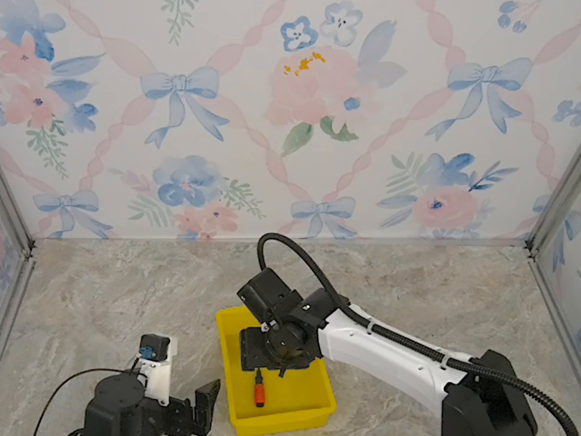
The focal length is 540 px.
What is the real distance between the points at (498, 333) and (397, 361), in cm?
58.7
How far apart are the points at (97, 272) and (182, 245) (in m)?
0.20
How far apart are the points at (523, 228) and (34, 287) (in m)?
1.11
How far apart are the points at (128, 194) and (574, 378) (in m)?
0.97
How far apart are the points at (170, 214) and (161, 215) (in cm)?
2.0
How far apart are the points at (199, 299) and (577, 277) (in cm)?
79.0
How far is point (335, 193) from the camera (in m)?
1.16
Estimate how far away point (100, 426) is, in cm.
59.0
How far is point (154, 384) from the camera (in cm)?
70.2
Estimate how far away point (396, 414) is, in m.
0.96
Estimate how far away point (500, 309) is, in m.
1.11
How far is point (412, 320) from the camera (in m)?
1.09
